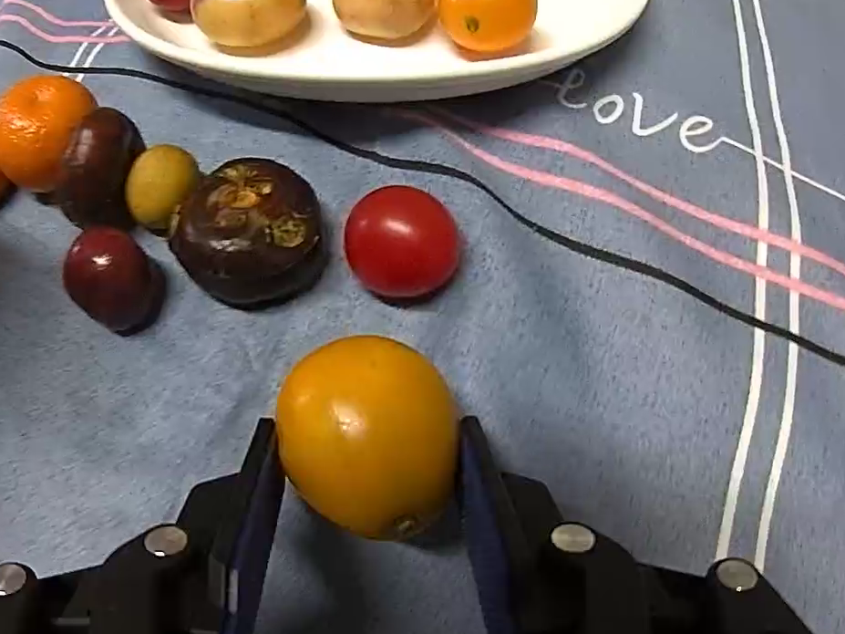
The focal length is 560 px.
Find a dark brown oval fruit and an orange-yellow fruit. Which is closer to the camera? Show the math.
Dark brown oval fruit: at (250, 229), depth ~ 14.8 cm
Orange-yellow fruit: at (366, 414), depth ~ 9.7 cm
Comparison: 9.7 < 14.8
Closer to the camera: orange-yellow fruit
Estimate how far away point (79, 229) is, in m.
0.183
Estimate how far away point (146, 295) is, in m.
0.155
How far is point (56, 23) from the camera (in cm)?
25.0
